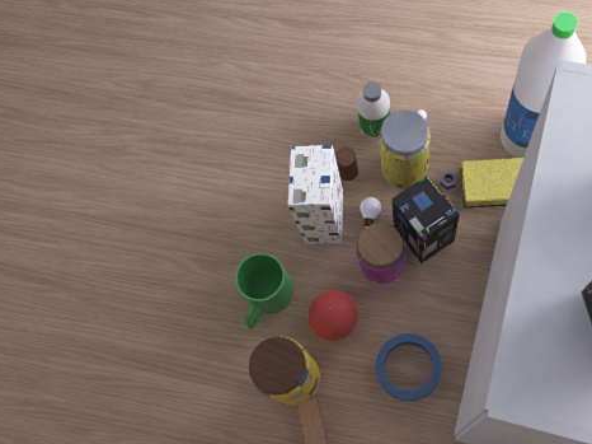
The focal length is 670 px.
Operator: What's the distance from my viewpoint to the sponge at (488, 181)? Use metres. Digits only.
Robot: 1.093
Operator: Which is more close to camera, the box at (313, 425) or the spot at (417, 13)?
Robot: box at (313, 425)
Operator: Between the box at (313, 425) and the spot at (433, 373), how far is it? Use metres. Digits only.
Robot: 0.199
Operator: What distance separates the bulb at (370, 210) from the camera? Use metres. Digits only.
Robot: 1.106
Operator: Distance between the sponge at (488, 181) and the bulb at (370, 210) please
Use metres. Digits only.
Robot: 0.202
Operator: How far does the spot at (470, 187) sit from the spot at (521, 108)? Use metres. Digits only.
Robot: 0.156
